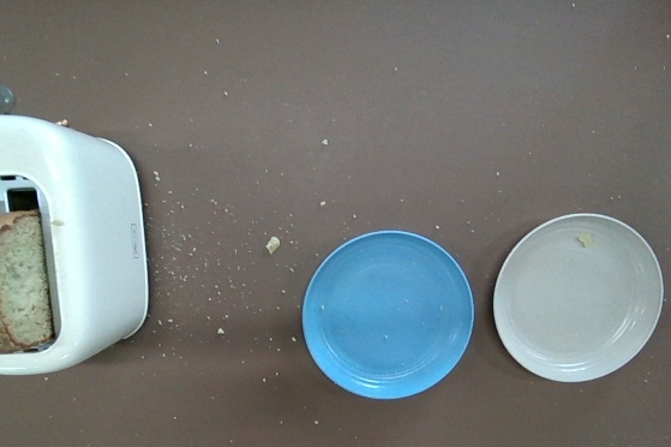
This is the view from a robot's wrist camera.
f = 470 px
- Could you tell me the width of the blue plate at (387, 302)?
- Around 198 mm
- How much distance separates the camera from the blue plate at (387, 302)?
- Around 552 mm
